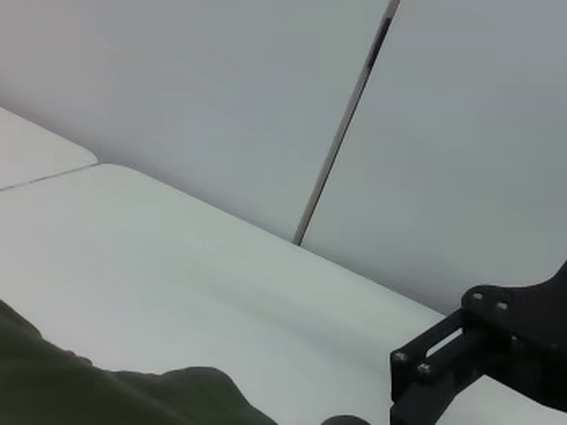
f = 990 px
- the spot at pixel (x=272, y=13) camera depth (centimeters): 78.2
- the spot at pixel (x=548, y=68) range from camera (centimeters): 73.6
- the spot at pixel (x=192, y=150) camera distance (centimeters): 82.9
